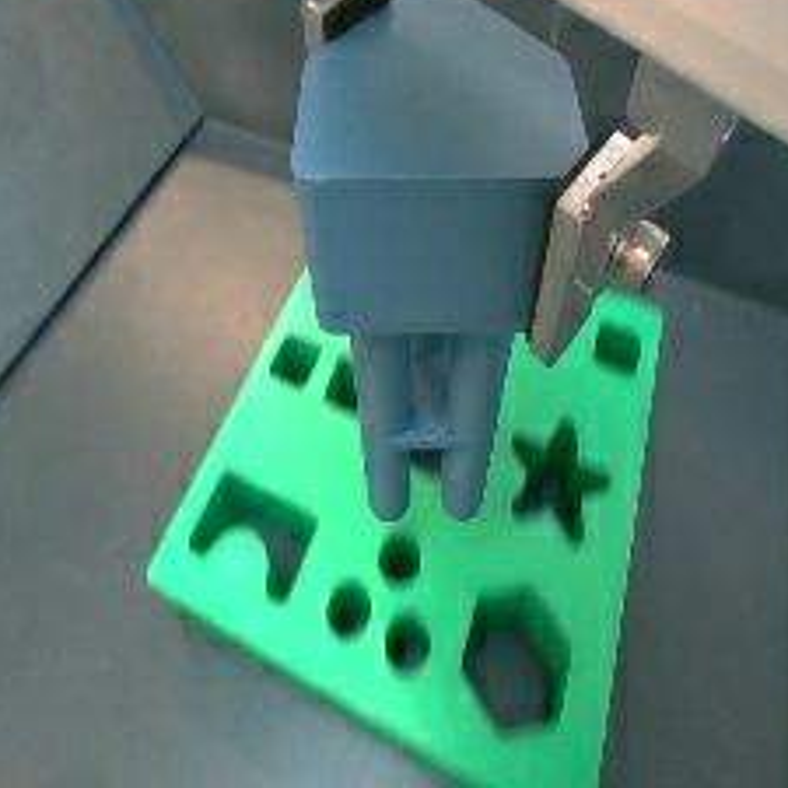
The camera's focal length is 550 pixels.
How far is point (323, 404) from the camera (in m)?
0.32
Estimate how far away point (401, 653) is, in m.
0.29
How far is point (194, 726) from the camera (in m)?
0.29
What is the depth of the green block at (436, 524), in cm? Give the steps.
Actual span ~ 23.2 cm
Edges: (192, 489), (629, 552)
Apparent span = sqrt((629 - 192)**2 + (552 - 489)**2) = 442 px
Depth = focal length * actual span / apparent span = 550 * 23.2 / 442 = 28.9 cm
